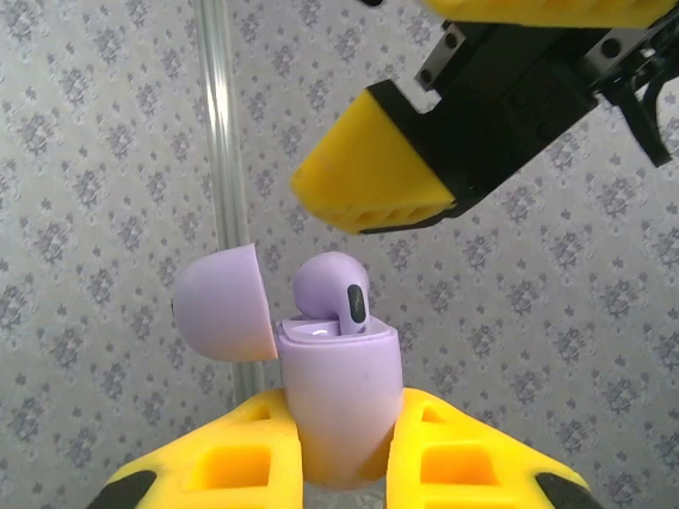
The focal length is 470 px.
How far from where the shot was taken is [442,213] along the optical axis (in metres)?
0.188

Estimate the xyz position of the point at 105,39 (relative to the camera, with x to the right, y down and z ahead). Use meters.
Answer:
(-0.320, -0.294, 0.629)

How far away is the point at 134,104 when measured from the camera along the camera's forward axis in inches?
26.36

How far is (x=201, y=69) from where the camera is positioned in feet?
2.604

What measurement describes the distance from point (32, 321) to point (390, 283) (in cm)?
47.8

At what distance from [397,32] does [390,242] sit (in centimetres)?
30.8

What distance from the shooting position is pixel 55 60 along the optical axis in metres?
0.566

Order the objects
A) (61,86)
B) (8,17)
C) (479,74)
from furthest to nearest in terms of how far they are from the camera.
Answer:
1. (61,86)
2. (8,17)
3. (479,74)

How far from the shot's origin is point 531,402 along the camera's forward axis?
662mm

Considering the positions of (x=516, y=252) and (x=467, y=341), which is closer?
(x=516, y=252)

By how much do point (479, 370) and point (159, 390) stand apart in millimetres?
476

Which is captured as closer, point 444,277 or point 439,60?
point 439,60

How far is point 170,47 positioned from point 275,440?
79.7 centimetres

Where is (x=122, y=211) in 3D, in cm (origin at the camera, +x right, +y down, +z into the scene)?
(-30.4, -6.0, 64.9)

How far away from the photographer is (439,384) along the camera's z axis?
719 mm

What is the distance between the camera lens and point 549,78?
0.152 meters

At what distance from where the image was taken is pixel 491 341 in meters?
0.676
